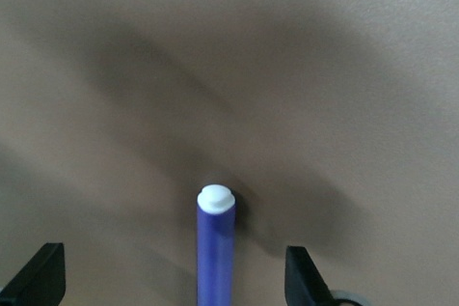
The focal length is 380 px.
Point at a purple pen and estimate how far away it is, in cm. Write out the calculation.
Position in the image: (214, 200)
Endpoints: (197, 262), (232, 262)
Apparent size = 232 - 197 = 35 px
Physical size ~ 1.5 cm
Depth = focal length * physical size / apparent size = 380 * 1.5 / 35 = 16.3 cm
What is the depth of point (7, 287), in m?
0.117
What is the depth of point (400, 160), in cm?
13.8
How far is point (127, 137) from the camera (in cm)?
15.3
